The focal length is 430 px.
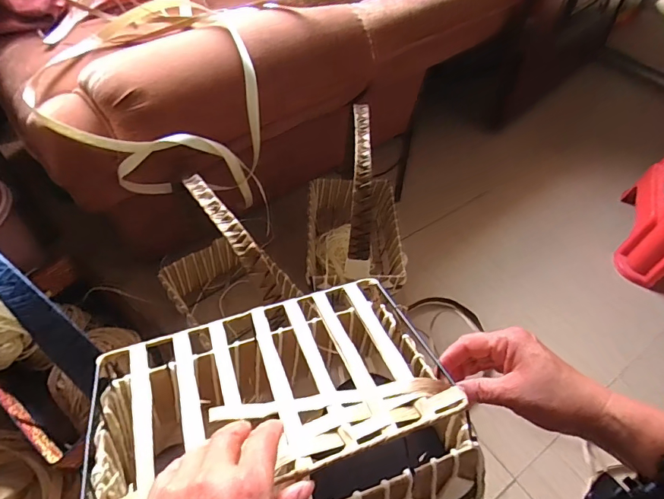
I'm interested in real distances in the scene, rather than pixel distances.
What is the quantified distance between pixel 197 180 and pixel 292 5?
476 millimetres

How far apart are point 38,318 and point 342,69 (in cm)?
81.6

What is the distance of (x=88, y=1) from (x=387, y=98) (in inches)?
33.68

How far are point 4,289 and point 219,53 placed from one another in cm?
53.5

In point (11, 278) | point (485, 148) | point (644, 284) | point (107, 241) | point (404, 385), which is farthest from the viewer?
point (485, 148)

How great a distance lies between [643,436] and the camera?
1.020ft

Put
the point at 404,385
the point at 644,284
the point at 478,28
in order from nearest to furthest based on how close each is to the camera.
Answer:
the point at 404,385 → the point at 644,284 → the point at 478,28

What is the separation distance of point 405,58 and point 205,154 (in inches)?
30.15

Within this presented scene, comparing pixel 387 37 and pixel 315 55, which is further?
pixel 387 37

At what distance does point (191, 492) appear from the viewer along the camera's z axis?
8.62 inches

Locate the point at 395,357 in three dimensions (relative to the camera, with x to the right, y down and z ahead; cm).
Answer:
(5.8, 9.8, 39.0)

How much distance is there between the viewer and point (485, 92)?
165.3cm

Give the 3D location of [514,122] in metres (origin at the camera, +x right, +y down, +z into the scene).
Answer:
(0.699, -0.487, 1.637)

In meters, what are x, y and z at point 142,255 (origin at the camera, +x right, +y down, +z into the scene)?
(-0.500, 0.015, 1.129)

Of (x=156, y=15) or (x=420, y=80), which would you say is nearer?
(x=156, y=15)

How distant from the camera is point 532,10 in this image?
1.349 meters

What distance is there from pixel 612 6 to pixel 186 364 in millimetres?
2316

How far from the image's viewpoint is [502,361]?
376 millimetres

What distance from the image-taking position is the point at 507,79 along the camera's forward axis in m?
1.561

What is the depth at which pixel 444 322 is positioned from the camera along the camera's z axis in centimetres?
102.3

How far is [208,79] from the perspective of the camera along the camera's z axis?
2.607 ft

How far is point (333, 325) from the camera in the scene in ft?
1.392

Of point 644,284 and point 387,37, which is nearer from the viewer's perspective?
point 387,37
